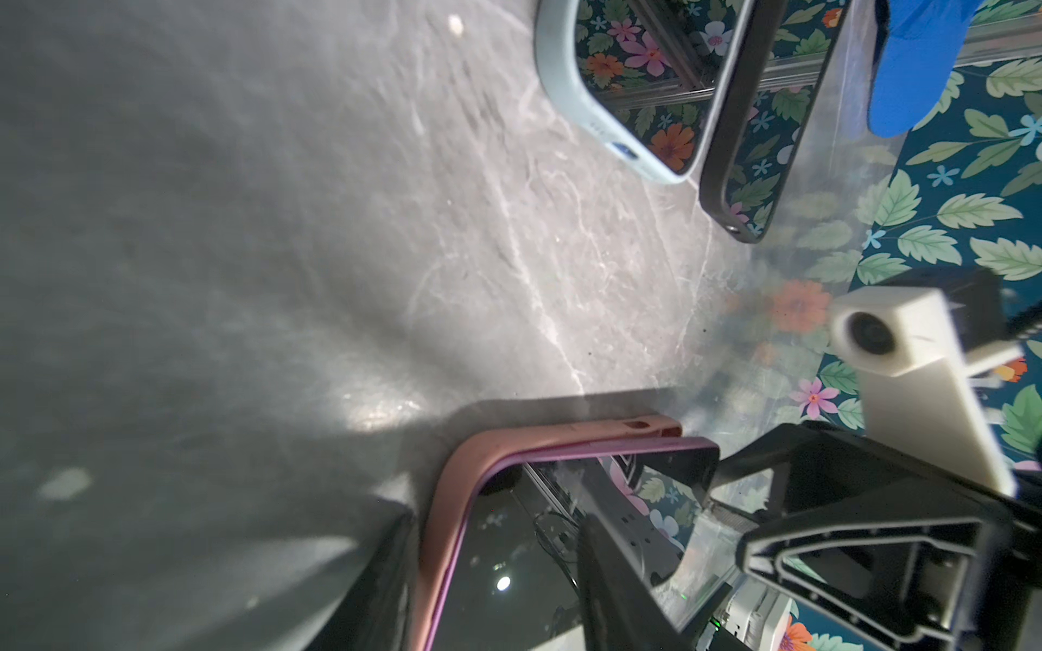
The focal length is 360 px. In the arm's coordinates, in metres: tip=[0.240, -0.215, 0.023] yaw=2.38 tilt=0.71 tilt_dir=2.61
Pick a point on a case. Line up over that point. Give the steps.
Case: at (445, 495)
Where the gripper would land: (491, 534)
Error right in the picture ≈ -0.009 m
Error up in the picture ≈ 0.011 m
Picture right, in the arm's axes = (cos(yaw), sin(yaw)) = (cos(2.38), sin(2.38)) = (-0.724, 0.690)
Picture up, in the arm's axes = (-sin(yaw), cos(yaw)) = (-0.690, -0.724)
Move = error right × picture right + error up × picture up = -0.009 × (-0.724, 0.690) + 0.011 × (-0.690, -0.724) = (-0.001, -0.014) m
New position = tip + move = (0.240, -0.215) + (-0.001, -0.014) = (0.239, -0.229) m
Distance to move = √((-0.001)² + (-0.014)²) = 0.014 m
Lined up to begin with (within 0.02 m)? 0.014 < 0.02, so yes
